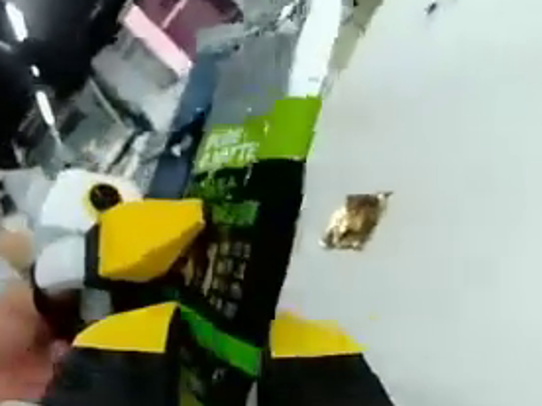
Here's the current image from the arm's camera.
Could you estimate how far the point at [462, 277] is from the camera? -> 260 millimeters.
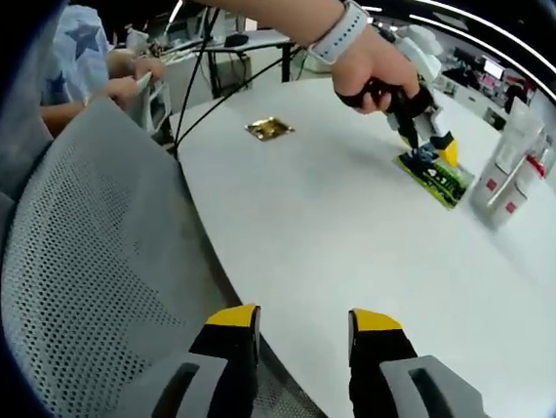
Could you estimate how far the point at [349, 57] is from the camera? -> 134 millimeters.
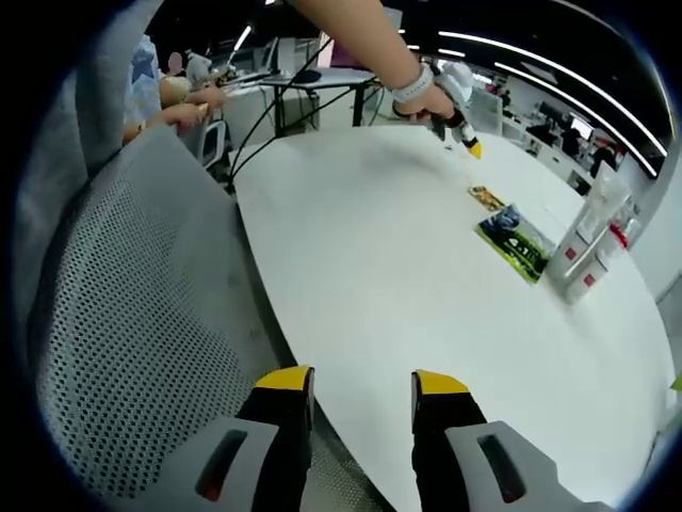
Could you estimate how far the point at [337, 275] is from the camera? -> 213 millimeters.
